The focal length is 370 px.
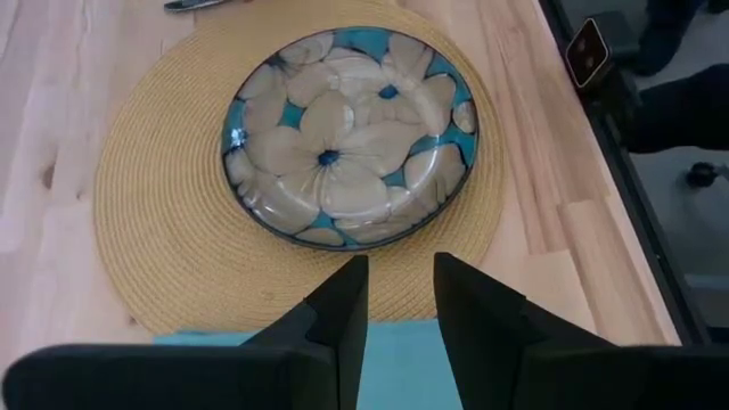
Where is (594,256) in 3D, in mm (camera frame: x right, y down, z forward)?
(173, 36, 280)

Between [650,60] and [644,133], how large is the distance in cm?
119.6

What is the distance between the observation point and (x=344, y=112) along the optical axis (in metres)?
0.331

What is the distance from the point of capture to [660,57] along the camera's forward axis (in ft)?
3.816

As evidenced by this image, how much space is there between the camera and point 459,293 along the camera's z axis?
0.083m

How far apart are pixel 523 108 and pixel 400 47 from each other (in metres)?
0.125

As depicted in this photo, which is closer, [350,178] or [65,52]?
[350,178]

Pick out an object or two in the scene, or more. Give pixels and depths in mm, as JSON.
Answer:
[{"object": "plate", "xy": [347, 131], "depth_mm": 324}, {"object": "napkin", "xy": [393, 359], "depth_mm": 249}]

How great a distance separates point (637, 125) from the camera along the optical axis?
0.294m

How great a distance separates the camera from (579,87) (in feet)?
1.066

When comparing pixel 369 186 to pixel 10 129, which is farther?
pixel 10 129

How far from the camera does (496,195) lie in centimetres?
30.2

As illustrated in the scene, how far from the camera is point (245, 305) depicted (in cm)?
28.7

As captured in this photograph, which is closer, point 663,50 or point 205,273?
point 205,273

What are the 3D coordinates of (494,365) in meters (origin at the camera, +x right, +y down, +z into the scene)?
(0.023, 0.028, 0.067)

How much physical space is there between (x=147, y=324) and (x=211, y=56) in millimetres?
267

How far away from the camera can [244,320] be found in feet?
0.928

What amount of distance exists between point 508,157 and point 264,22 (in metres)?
0.290
